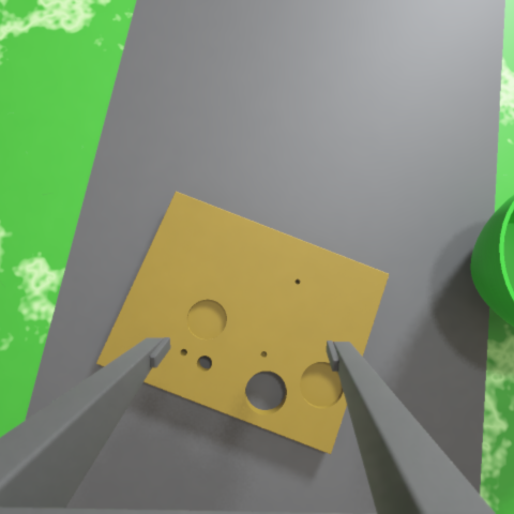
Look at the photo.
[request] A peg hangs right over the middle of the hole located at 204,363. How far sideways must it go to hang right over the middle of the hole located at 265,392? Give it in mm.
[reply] 51
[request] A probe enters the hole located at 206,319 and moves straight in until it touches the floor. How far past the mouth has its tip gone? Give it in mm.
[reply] 3
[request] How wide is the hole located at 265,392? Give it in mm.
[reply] 32
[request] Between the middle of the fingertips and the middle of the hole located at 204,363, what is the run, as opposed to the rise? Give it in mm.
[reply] 47
